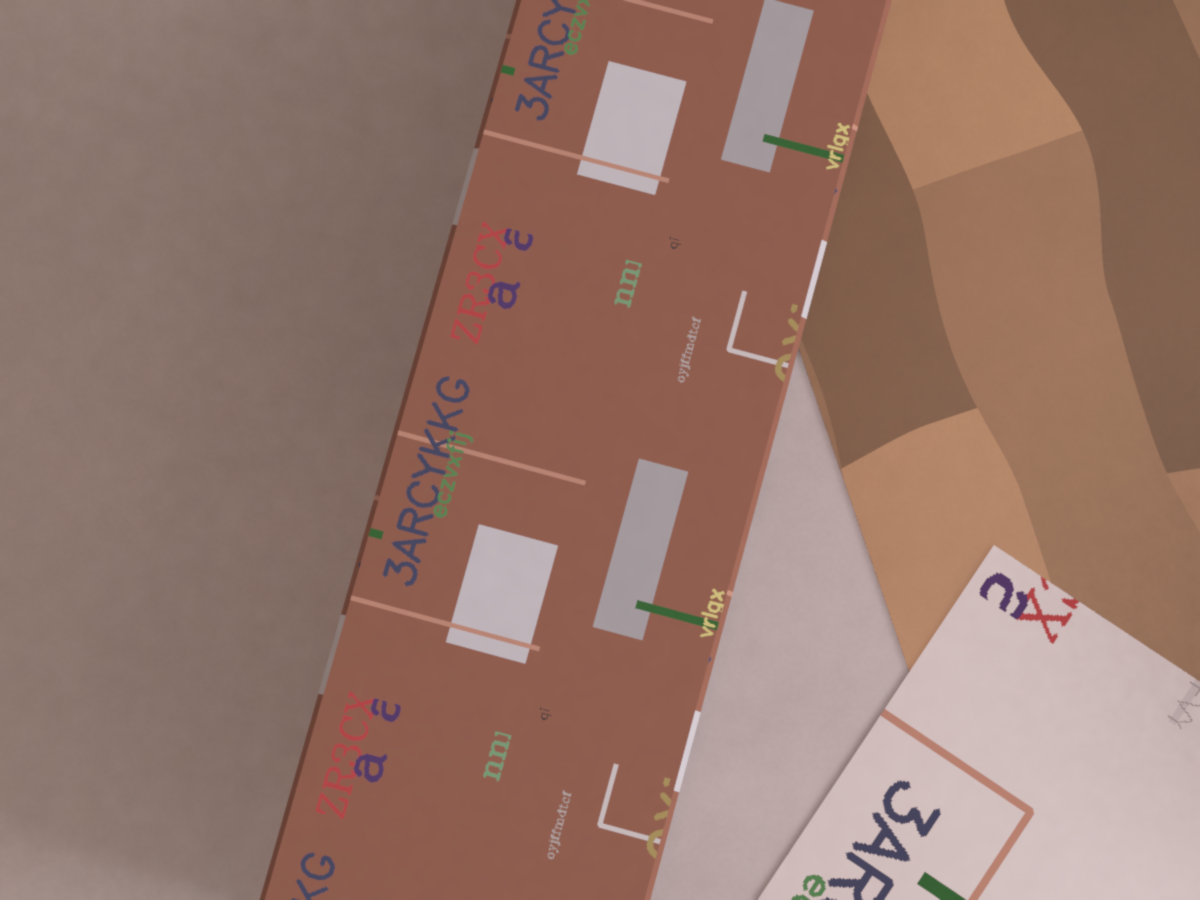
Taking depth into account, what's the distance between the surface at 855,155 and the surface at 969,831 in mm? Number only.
131
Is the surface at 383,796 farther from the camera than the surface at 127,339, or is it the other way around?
surface at 127,339
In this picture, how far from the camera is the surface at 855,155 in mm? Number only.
677
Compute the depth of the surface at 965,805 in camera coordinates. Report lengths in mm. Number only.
658
